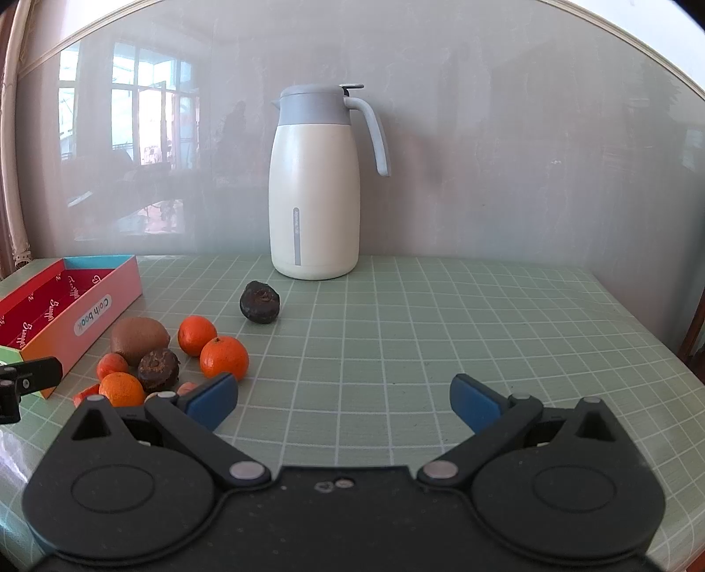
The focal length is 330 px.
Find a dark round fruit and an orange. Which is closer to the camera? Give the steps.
Dark round fruit: at (258, 300), depth ≈ 35.1 cm
Orange: at (123, 390), depth ≈ 20.4 cm
Compare the depths: 20.4 < 35.1
Closer to the camera: orange
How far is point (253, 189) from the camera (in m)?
0.530
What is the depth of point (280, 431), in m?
0.224
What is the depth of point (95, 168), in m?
0.509
